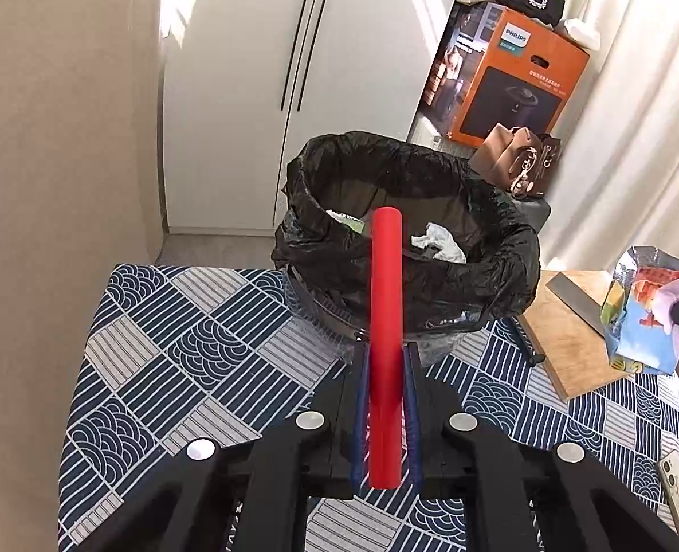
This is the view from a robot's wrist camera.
Where in the image do you see a red tube, and how far from the camera (in metres)? Not visible? Then just say 'skip'.

(385, 294), 0.13 meters

Can you tell how far the spot at pixel (246, 252) is from the camera, in metres? No need to be exact.

1.55 meters

